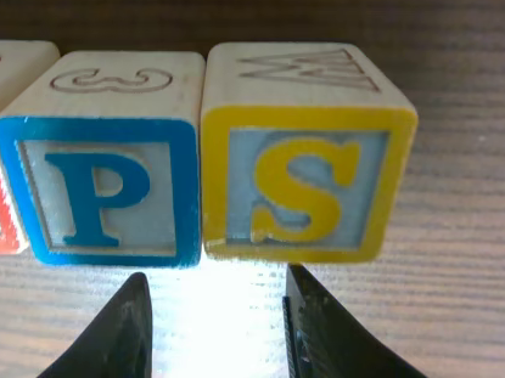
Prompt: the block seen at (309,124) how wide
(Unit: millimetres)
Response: 29

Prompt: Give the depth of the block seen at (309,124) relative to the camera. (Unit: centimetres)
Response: 5.5

